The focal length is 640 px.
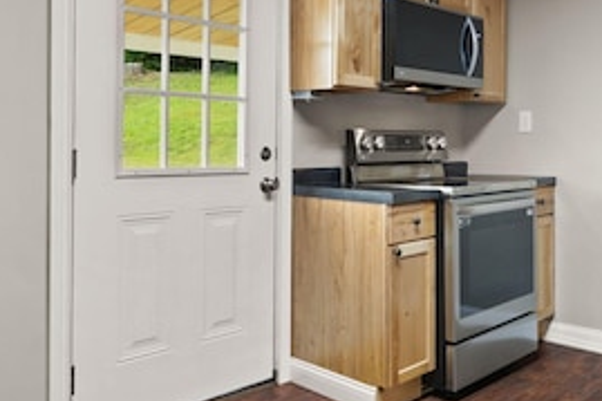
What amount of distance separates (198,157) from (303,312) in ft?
2.85

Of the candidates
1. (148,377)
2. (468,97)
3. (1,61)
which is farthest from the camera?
(468,97)

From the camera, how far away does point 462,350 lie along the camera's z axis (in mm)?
2848

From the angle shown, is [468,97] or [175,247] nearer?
[175,247]

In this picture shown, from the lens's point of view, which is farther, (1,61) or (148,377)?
(148,377)

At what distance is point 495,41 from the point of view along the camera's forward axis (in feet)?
11.7

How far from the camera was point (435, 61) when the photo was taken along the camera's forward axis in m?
3.14

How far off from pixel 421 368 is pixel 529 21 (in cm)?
209

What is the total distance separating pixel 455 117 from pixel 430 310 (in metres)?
1.54

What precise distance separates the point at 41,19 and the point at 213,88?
72 cm

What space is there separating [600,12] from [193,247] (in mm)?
2417

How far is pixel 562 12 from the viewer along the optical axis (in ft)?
11.1

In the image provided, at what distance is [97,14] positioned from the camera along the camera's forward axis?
8.03 ft

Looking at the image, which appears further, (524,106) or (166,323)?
(524,106)

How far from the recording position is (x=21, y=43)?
7.55ft

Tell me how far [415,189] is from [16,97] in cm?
156

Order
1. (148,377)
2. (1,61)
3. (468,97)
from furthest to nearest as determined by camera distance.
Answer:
(468,97) → (148,377) → (1,61)

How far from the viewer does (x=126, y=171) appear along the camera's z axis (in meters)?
2.58

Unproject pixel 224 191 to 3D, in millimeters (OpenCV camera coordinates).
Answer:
(-310, -52, 2883)

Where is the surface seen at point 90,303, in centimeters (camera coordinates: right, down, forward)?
(-74, 36, 254)

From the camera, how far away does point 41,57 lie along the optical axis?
2.35 meters

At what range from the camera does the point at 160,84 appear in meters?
2.64

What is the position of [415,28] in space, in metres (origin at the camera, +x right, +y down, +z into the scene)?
(0.56, -0.84, 3.02)
